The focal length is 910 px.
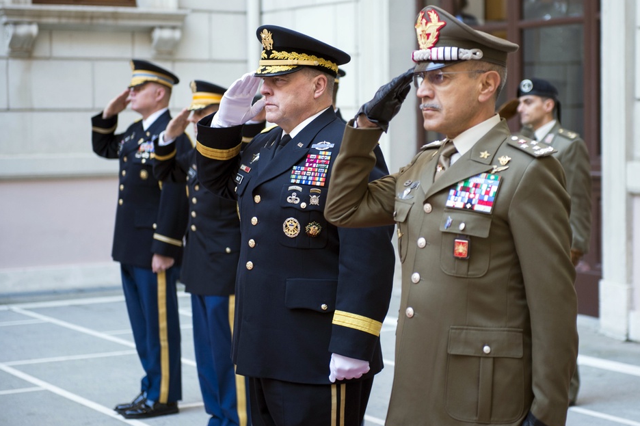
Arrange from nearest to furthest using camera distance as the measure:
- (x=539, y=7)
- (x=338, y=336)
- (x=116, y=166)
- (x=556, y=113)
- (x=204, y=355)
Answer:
(x=338, y=336) < (x=204, y=355) < (x=556, y=113) < (x=539, y=7) < (x=116, y=166)

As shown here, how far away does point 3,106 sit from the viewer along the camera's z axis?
9394mm

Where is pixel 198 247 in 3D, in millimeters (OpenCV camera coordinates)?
(-637, 183, 4792)

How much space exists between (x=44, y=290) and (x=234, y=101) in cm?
683

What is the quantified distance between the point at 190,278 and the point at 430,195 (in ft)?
8.22

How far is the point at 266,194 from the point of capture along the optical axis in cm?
313

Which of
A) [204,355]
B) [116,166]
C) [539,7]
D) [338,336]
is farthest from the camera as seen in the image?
[116,166]

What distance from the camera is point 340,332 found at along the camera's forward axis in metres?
2.91

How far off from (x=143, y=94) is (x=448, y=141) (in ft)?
10.9

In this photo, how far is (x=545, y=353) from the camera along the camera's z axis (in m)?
2.35

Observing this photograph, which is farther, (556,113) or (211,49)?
(211,49)

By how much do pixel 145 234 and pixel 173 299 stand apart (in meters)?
0.42

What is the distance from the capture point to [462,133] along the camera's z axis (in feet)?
8.42

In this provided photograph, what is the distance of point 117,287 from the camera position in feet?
32.5

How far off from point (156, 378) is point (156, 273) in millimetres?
612

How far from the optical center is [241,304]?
126 inches

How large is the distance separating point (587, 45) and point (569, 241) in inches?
228

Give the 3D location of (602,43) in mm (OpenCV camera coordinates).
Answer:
(2211, -1329, 7163)

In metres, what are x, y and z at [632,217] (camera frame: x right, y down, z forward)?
(2.38, 0.03, 6.97)

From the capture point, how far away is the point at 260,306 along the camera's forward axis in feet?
10.2

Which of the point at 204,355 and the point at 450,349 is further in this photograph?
the point at 204,355

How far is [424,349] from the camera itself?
8.19 ft

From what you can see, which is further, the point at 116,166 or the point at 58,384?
the point at 116,166
